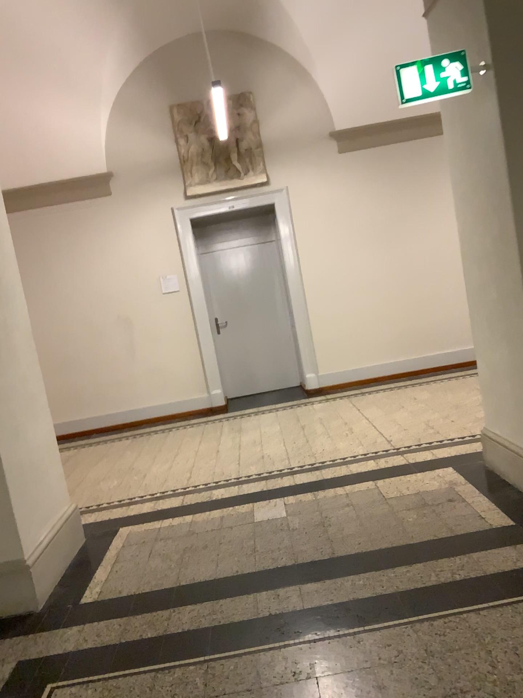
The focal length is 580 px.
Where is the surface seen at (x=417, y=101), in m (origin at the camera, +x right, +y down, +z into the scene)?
(0.80, -1.23, 2.98)

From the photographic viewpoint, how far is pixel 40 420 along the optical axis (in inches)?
132

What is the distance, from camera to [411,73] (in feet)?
9.46

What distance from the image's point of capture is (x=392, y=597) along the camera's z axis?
243cm

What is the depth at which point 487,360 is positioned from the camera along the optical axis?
3457 mm

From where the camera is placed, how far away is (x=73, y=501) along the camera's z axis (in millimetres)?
4340

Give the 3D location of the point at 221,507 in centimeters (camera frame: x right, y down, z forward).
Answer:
(-26, 108, 380)

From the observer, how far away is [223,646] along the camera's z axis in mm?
2307

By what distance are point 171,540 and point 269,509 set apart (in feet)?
2.07

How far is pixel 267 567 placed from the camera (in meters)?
2.88

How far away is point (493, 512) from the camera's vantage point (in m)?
3.03

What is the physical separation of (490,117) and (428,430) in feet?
8.27

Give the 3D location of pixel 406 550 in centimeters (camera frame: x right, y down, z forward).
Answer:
(70, 101, 280)

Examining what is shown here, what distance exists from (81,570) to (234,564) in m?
0.89

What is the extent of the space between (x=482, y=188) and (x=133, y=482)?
3317 millimetres

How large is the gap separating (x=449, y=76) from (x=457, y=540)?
89.7 inches

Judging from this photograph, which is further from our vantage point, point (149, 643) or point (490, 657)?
point (149, 643)

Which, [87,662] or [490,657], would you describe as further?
[87,662]

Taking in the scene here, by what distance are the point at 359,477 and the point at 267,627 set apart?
168 cm

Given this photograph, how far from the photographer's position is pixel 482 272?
333 cm
